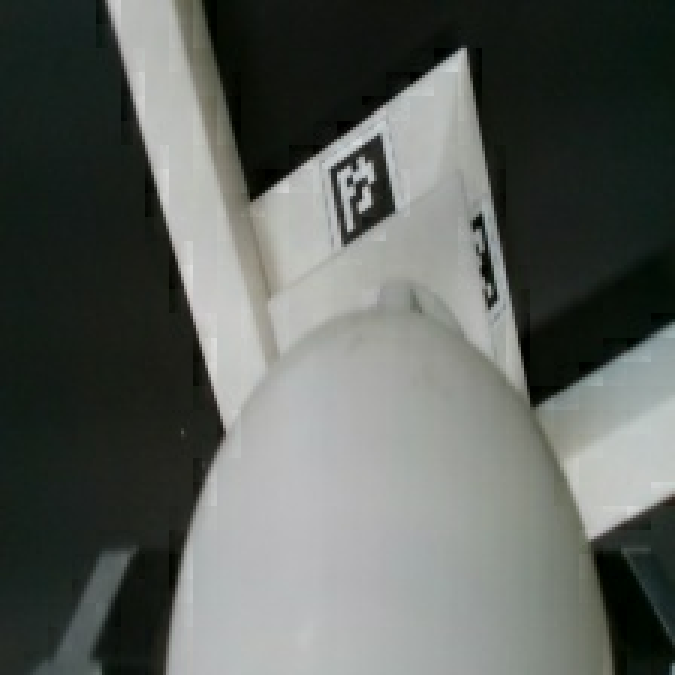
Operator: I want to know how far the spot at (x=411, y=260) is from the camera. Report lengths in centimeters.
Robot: approximately 13.0 centimeters
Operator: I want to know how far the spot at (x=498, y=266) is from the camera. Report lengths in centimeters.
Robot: approximately 18.1 centimeters
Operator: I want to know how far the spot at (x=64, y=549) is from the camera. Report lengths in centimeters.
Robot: approximately 22.2 centimeters
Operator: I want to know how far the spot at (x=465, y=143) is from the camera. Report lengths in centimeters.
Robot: approximately 17.3 centimeters
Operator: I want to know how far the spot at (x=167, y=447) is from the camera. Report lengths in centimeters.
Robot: approximately 21.1 centimeters
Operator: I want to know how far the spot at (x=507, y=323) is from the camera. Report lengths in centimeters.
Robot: approximately 18.3 centimeters
